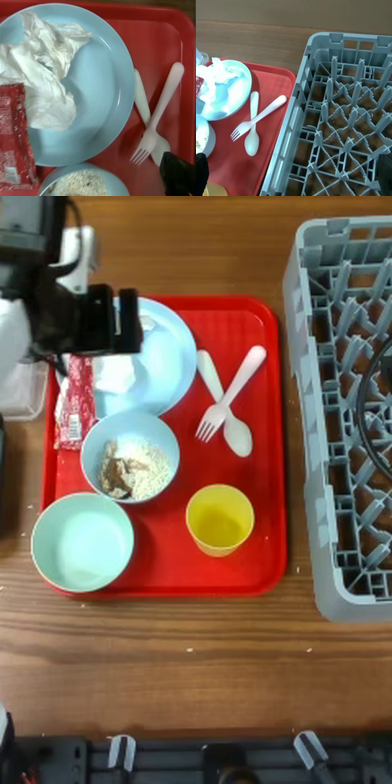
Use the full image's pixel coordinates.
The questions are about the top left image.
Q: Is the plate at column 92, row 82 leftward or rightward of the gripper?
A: The plate at column 92, row 82 lies to the gripper's right.
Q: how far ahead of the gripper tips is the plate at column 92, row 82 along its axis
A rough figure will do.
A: The remaining forward travel before the fingers are even with the plate at column 92, row 82 is 14 cm.
